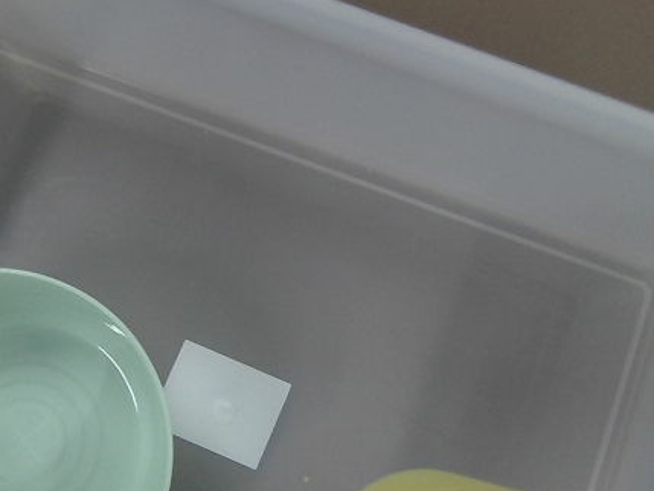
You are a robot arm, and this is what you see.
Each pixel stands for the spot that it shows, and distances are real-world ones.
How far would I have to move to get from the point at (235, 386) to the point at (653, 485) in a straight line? The distance of the point at (235, 386) from the point at (653, 485) is about 15.5 cm.
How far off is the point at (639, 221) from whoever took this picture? In camera coordinates, the point at (639, 221) has a depth of 25.5 cm.
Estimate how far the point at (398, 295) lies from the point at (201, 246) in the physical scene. The Euclidean distance from the point at (201, 246) to the point at (398, 295) measures 8.0 cm.
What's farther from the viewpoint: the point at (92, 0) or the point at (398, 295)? Between the point at (92, 0) and the point at (398, 295), the more distant from the lens is the point at (398, 295).
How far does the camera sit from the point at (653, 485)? Seen from the camera, the point at (653, 485) lies at a depth of 25.8 cm.
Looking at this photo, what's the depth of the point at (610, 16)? The point at (610, 16) is at a depth of 31.1 cm.
